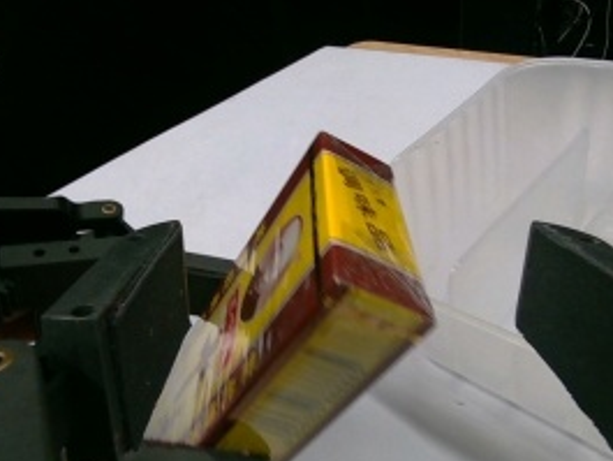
For the surface at <556, 304> versus the surface at <271, 54>, the deeper object is the surface at <271, 54>.
The photo places the surface at <408, 369> at a depth of 23.2 cm.
The box at <329, 269> is at a depth of 8.8 cm.
The depth of the surface at <98, 293> is 7.0 cm.
Seen from the camera, the surface at <82, 260> lies at a depth of 15.3 cm.
Measured from the camera, the surface at <540, 228> is 9.4 cm away.
